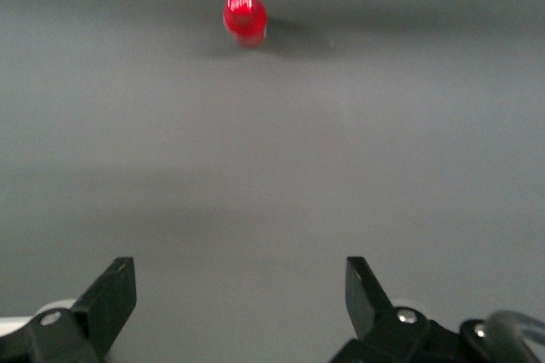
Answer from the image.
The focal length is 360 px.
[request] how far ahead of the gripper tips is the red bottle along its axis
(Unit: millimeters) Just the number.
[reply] 283
